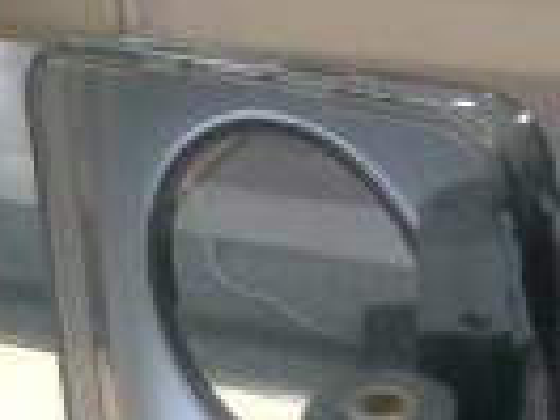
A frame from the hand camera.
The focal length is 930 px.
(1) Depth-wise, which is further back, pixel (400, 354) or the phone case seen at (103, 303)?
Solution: the phone case seen at (103, 303)
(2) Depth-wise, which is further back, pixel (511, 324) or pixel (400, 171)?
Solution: pixel (400, 171)
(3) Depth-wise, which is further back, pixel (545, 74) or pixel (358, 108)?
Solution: pixel (545, 74)
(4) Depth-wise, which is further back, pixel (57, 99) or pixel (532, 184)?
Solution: pixel (57, 99)
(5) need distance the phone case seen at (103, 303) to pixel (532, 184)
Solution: approximately 0.094 m
